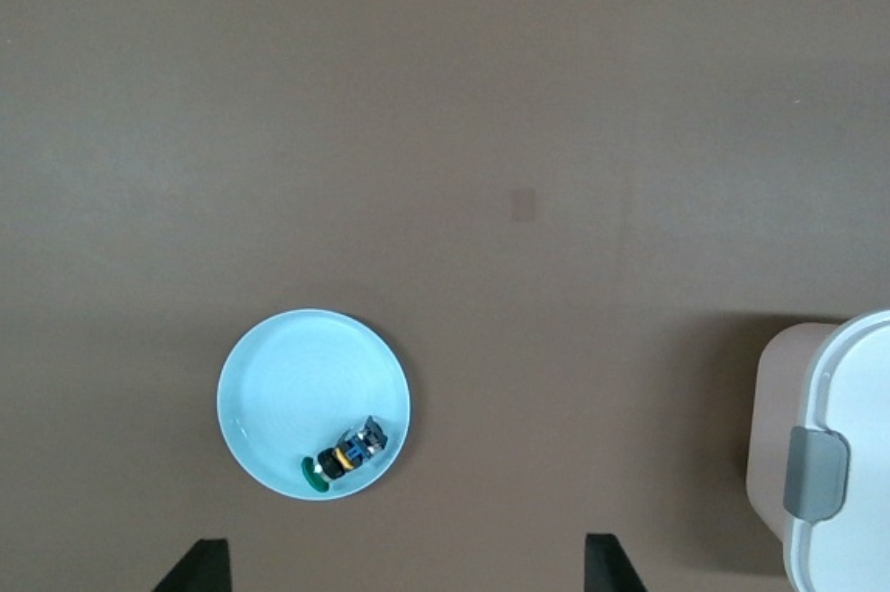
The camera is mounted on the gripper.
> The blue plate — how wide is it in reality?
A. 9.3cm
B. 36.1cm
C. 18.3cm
C.
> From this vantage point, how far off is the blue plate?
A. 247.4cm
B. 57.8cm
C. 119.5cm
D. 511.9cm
B.
